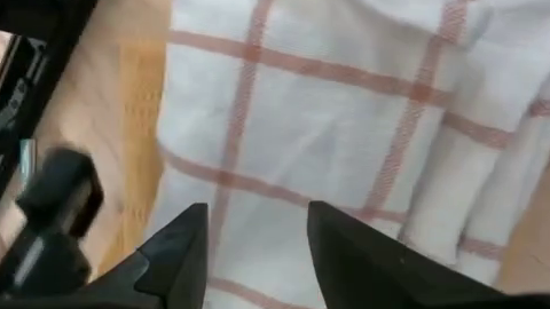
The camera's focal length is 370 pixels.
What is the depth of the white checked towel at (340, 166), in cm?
17.2
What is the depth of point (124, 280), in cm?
6.2
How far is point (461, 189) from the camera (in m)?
0.17
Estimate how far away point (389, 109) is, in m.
0.17
